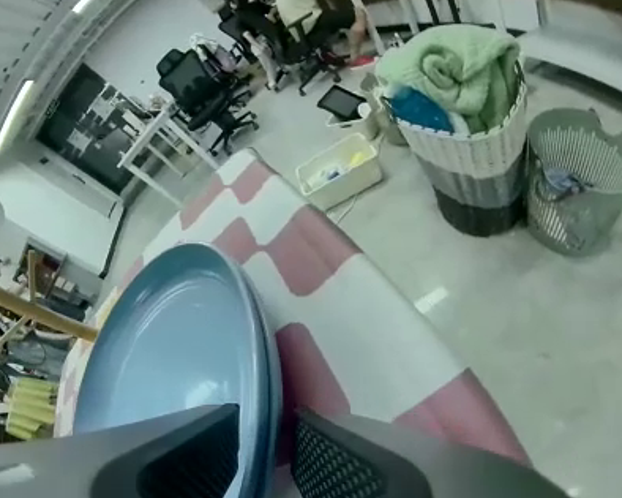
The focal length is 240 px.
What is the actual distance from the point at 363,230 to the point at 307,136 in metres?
1.006

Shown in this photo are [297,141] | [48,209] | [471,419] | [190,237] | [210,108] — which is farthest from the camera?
[48,209]

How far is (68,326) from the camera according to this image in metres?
0.195

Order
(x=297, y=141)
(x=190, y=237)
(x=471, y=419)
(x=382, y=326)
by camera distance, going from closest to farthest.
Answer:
(x=471, y=419)
(x=382, y=326)
(x=190, y=237)
(x=297, y=141)

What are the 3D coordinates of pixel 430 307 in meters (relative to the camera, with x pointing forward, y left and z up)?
(0.720, -0.381, -0.172)

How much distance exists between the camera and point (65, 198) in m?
2.773

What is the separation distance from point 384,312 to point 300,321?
0.157ft

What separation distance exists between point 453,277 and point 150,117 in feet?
10.641

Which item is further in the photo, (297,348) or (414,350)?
(297,348)

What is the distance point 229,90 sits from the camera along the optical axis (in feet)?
6.718

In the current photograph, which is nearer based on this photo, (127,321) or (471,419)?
(471,419)

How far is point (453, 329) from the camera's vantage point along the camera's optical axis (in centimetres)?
65.2

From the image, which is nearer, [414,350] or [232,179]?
[414,350]

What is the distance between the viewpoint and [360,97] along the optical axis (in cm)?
139.4

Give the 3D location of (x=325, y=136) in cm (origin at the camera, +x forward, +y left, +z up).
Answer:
(153.9, -11.2, 73.1)

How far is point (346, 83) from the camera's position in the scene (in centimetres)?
187.4

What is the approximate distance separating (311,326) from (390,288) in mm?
47

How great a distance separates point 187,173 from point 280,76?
1.664m

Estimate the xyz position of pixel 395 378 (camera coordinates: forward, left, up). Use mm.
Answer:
(93, -39, -54)

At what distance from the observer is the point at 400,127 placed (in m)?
0.634

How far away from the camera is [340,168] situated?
1194 mm

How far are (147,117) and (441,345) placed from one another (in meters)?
3.362

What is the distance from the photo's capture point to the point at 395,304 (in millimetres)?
112
